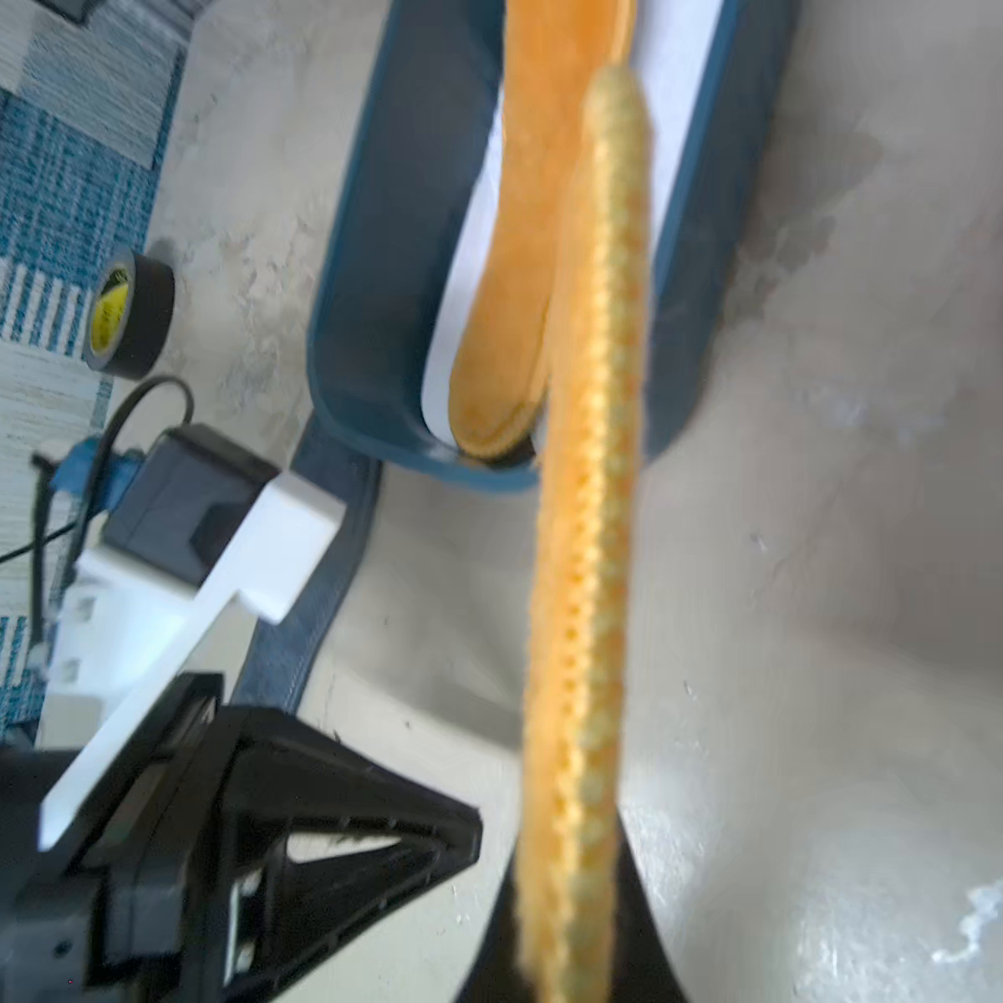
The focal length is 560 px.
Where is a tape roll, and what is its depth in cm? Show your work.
Position in the image: (133, 308)
Endpoints: (114, 374), (147, 257)
Size in the image = √((147 - 114)² + (374 - 257)²) = 122 px
Physical size ≈ 9.9 cm
Depth = focal length × physical size / size in the image = 560 × 9.9 / 122 = 45.4 cm
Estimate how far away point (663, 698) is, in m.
0.201
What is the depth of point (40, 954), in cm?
11.6
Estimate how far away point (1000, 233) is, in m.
0.164
